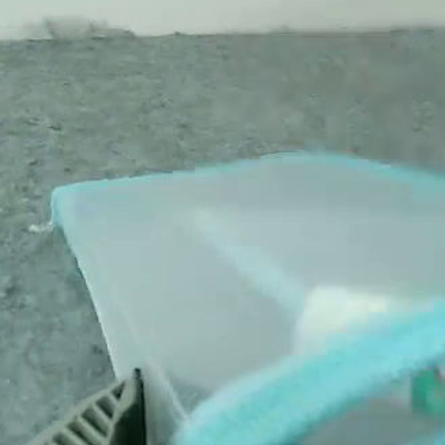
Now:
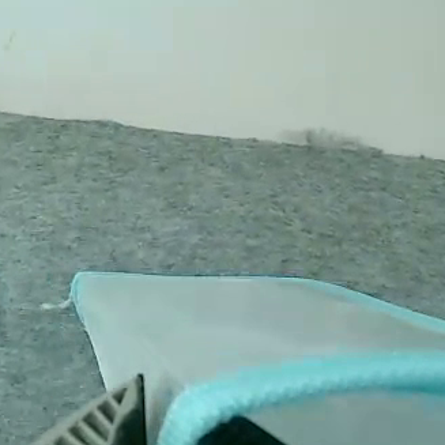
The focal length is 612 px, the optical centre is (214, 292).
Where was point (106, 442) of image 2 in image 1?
on the gripper
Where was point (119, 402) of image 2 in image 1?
on the gripper
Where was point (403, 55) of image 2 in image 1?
out of view
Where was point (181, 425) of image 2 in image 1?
moved
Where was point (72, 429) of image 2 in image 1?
on the gripper
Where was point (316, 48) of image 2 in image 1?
out of view
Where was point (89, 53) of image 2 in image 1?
out of view
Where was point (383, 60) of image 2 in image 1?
out of view
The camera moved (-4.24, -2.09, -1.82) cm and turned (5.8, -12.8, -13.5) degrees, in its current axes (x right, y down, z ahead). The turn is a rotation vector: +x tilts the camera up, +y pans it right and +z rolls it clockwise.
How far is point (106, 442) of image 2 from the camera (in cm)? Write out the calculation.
In image 1: it moves with the camera, so can't triangulate
Estimated depth ≈ 10.4 cm
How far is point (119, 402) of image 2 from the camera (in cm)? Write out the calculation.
In image 1: it moves with the camera, so can't triangulate
Estimated depth ≈ 11.8 cm
